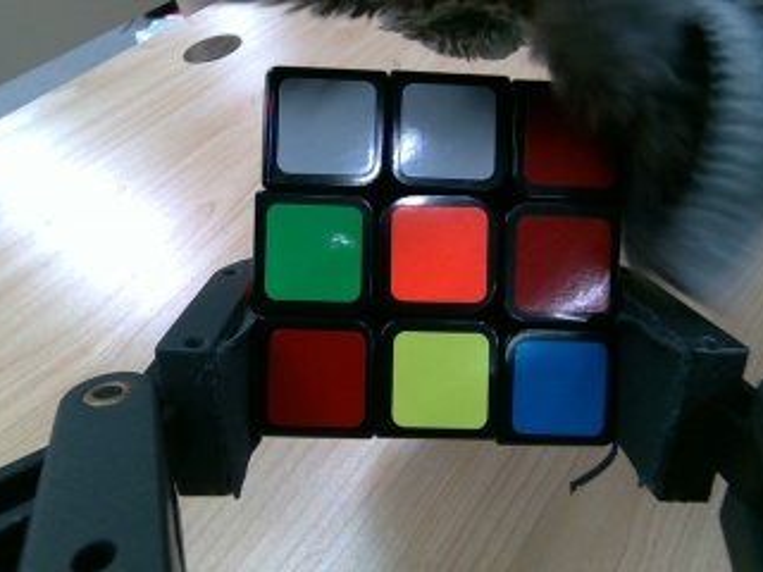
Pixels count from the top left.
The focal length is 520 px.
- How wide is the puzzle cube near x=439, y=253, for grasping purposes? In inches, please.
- Measured across, the puzzle cube near x=439, y=253 comes to 2.3 in.
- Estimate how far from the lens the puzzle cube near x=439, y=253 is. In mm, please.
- From the lens, the puzzle cube near x=439, y=253 is about 83 mm away.
